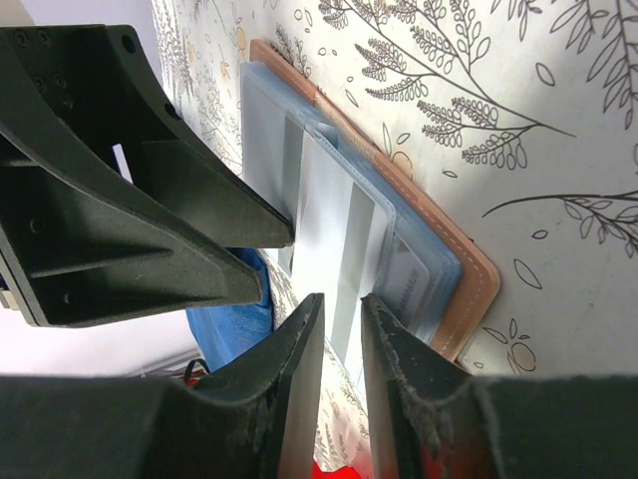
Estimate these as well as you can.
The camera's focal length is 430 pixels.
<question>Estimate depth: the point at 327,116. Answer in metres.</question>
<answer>0.16 metres</answer>
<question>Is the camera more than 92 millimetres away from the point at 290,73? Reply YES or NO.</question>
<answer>YES</answer>
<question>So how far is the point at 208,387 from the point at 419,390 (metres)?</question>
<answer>0.03 metres</answer>
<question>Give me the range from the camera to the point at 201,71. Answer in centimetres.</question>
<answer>31 centimetres</answer>
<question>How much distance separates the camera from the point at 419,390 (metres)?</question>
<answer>0.06 metres</answer>
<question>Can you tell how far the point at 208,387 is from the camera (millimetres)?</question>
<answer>72 millimetres</answer>
